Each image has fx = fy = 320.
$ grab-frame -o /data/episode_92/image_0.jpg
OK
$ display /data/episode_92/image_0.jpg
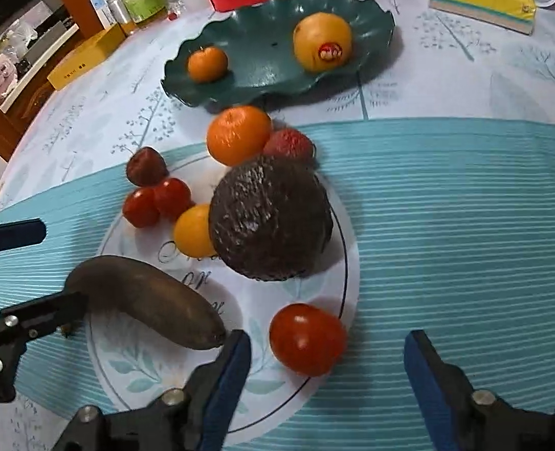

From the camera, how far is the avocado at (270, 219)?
5.1 inches.
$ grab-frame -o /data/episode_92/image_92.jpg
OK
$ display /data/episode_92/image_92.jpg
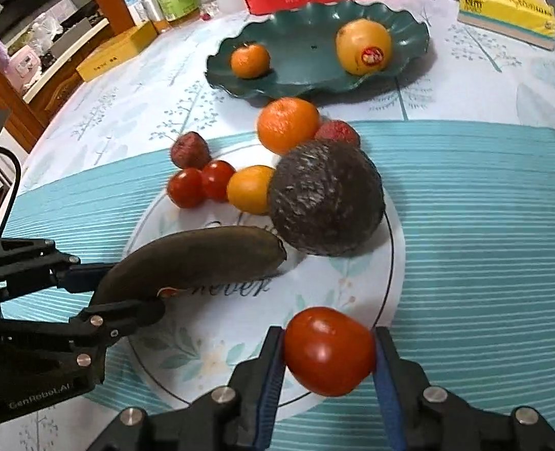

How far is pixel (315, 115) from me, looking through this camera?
8.1 inches.
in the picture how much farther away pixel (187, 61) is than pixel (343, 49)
6.5 inches.
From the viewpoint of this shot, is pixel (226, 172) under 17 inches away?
Yes.
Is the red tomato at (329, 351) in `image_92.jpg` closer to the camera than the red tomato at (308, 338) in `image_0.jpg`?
Yes.
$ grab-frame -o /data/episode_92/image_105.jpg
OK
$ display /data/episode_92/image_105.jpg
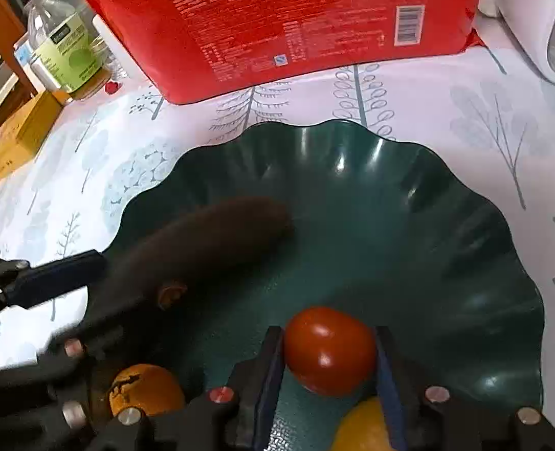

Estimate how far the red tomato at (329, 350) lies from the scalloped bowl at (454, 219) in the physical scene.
3.3 inches.
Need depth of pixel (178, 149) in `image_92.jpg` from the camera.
9.2 inches.
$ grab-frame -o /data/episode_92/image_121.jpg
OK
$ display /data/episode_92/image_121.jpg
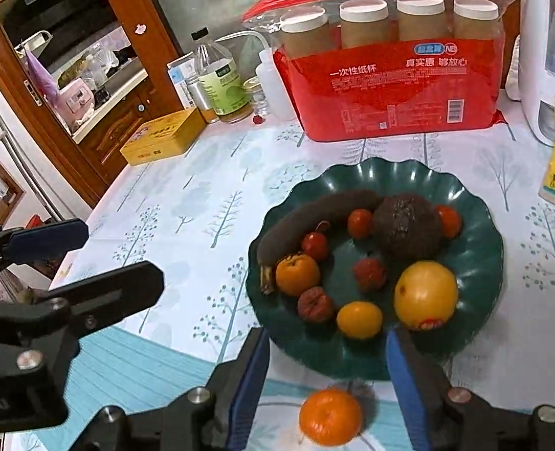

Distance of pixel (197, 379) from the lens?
10.7 inches.
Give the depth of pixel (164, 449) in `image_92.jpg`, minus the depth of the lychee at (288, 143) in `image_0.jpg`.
-4.7 inches.
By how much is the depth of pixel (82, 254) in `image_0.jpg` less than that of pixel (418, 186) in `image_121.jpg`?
2.9 inches.
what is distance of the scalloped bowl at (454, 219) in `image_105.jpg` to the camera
5.1 inches.
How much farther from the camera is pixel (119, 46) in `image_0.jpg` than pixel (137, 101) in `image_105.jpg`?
9.1 inches.
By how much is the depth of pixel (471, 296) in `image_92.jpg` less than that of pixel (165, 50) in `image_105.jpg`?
2.1 inches.
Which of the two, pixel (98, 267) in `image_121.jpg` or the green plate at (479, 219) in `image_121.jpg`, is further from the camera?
Pixel (98, 267) in `image_121.jpg`.
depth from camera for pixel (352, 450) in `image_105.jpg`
3.0 inches.
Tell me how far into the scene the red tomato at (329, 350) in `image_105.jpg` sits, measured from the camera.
4.0 inches.
